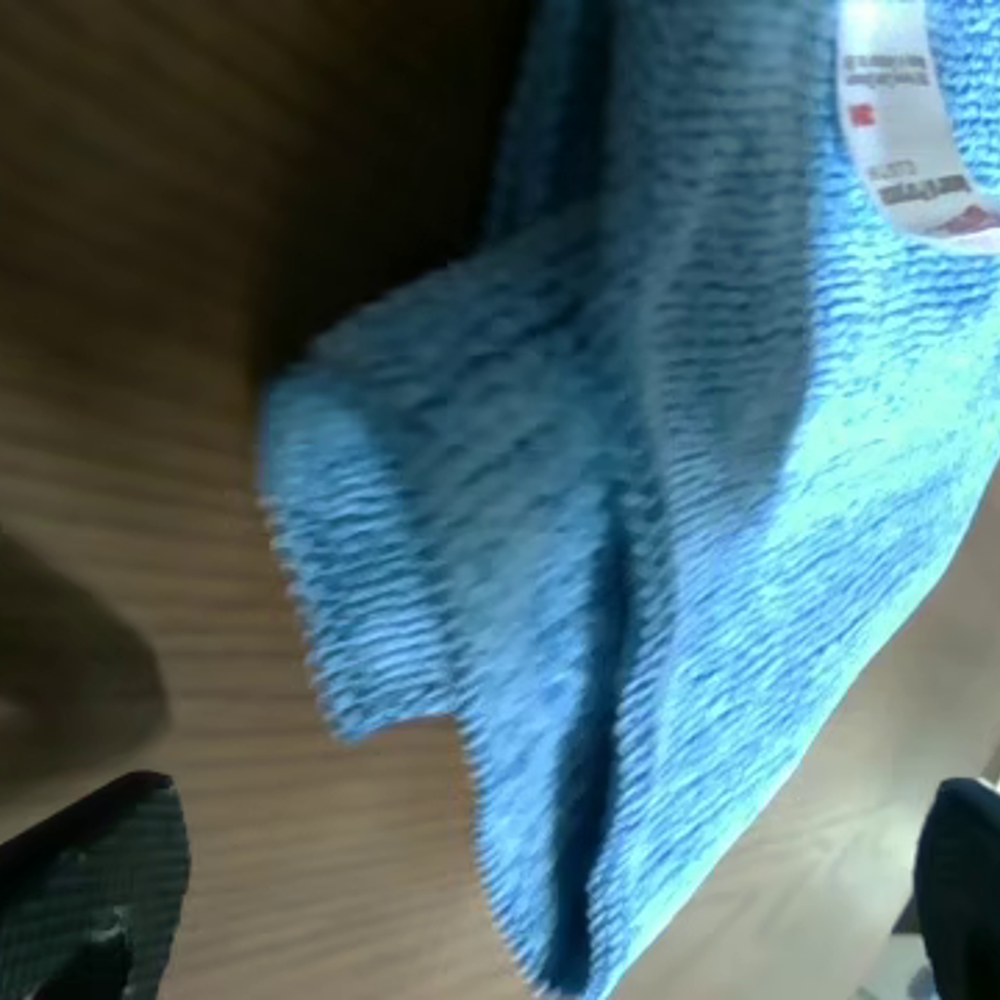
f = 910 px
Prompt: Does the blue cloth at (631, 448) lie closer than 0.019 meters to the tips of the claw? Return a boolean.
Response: false

